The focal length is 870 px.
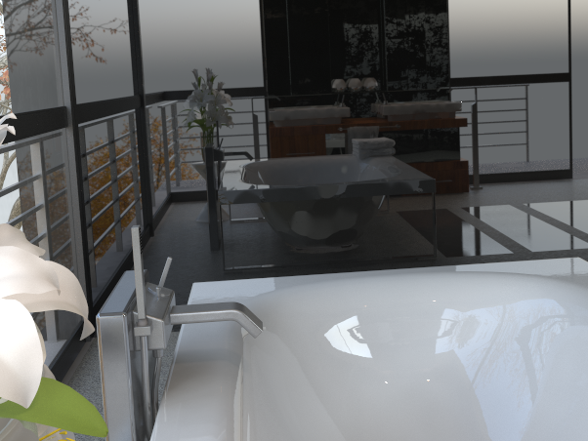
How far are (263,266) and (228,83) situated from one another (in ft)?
2.86

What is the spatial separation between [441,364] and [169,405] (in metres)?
1.16

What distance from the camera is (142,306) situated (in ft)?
5.86

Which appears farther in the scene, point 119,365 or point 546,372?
point 546,372

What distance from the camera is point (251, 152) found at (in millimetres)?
4014

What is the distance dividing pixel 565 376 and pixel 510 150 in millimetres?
1822

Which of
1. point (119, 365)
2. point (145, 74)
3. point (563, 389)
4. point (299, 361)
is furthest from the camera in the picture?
point (145, 74)

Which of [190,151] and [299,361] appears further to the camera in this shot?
[190,151]

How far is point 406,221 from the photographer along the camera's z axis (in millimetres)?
4106

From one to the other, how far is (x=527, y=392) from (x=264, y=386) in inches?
32.4

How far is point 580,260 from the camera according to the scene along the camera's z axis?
2912 mm

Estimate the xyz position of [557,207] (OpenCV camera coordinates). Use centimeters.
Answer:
(127, -6, 413)

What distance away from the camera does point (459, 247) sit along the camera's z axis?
13.6ft

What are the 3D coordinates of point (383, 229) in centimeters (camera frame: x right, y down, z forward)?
(43, 4, 411)

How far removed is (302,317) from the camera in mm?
2672

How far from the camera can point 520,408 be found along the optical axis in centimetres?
255

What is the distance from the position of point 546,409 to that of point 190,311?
3.72ft

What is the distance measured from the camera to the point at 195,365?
6.78ft

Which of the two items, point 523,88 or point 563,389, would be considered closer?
point 563,389

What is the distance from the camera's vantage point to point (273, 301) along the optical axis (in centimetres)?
266

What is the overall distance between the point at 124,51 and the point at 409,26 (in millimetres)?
1306

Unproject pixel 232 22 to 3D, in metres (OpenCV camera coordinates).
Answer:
(-0.28, -0.90, 3.92)

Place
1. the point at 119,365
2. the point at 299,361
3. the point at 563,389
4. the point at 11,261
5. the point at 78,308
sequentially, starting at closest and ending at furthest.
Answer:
the point at 11,261
the point at 78,308
the point at 119,365
the point at 563,389
the point at 299,361
